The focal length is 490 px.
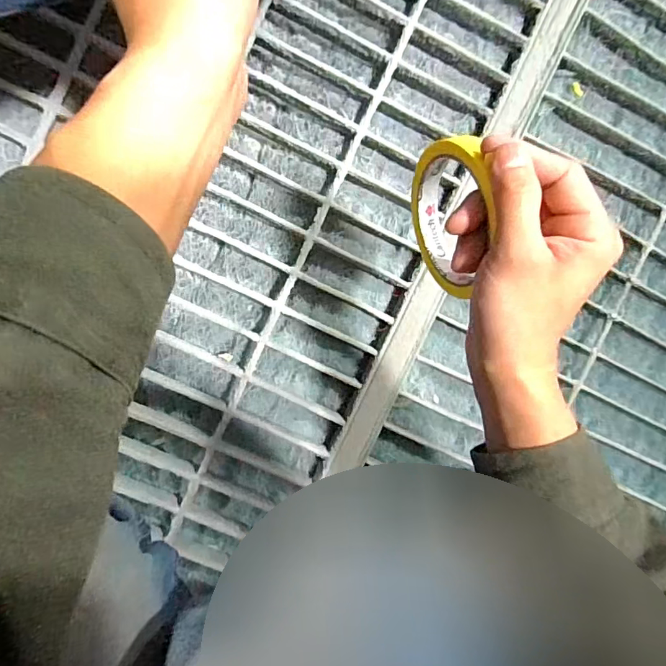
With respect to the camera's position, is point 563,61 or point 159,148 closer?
point 159,148

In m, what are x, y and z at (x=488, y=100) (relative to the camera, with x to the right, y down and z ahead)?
(0.162, -0.242, 0.515)

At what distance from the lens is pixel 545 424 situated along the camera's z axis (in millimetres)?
261

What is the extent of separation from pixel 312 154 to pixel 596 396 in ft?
1.357

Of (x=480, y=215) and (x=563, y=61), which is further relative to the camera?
(x=563, y=61)

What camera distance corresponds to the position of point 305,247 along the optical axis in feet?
1.634

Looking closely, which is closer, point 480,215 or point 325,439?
point 480,215

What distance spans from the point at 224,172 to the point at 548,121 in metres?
0.350

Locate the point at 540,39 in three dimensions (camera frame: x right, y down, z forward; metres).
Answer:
(0.209, -0.296, 0.497)

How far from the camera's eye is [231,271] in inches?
20.86

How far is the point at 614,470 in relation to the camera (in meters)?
0.595

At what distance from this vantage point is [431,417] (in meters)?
0.545

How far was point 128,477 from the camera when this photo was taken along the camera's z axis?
1.711 feet

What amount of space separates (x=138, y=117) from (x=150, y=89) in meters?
0.011

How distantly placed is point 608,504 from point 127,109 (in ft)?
0.957

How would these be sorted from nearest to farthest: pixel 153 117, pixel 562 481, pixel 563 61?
pixel 153 117 → pixel 562 481 → pixel 563 61

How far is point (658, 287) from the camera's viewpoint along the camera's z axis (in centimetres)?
56.7

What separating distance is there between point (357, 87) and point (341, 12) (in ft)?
0.331

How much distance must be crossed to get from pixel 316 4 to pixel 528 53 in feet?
0.743

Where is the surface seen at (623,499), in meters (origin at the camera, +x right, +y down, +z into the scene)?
(0.163, 0.093, 0.275)

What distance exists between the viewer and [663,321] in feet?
1.861

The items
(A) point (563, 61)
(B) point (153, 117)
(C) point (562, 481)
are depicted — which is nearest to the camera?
(B) point (153, 117)

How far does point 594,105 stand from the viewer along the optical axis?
1.736 feet
